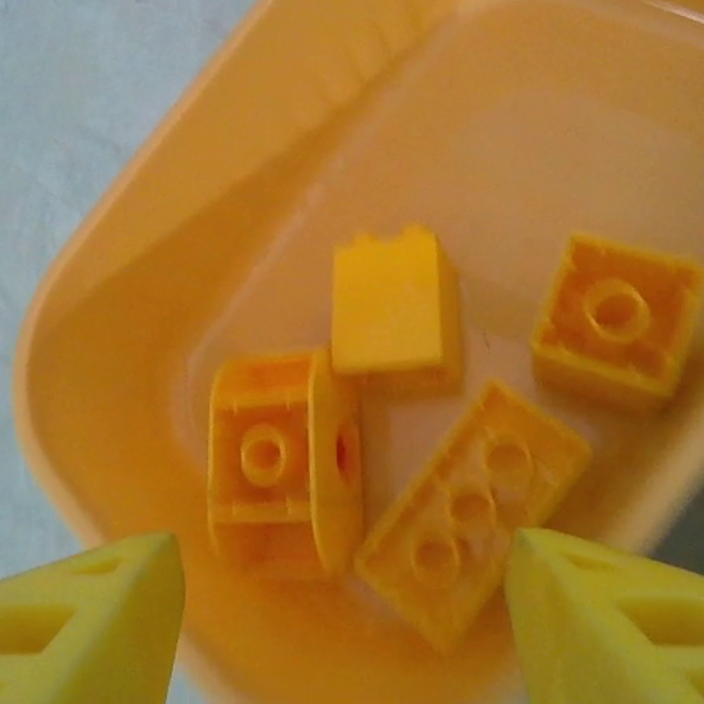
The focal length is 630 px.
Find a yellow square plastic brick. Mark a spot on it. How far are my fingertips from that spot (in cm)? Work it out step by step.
Where the fingertips would meet: at (342, 563), depth ~ 9.3 cm
Yellow square plastic brick: at (285, 444), depth ~ 16.4 cm
Ahead = object depth - fingertip depth = 16.4 - 9.3 = 7.1 cm
Right of the fingertips ~ -1.4 cm
Down from the fingertips ~ -0.5 cm
Total distance = sqrt(ahead**2 + right**2 + down**2) = sqrt(7.1**2 + (-1.4)**2 + (-0.5)**2) = 7.3 cm
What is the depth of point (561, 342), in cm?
15.4
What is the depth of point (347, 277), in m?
0.182
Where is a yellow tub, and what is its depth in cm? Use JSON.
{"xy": [504, 96], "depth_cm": 21.8}
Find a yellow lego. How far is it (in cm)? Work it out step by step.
Pixel: (507, 464)
Opposite edges: (397, 609), (543, 412)
Size in pixels = sqrt((543 - 397)**2 + (609 - 412)**2) = 245 px
Physical size ~ 6.3 cm
Depth = focal length * physical size / size in pixels = 630 * 6.3 / 245 = 16.2 cm
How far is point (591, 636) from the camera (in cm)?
6.4
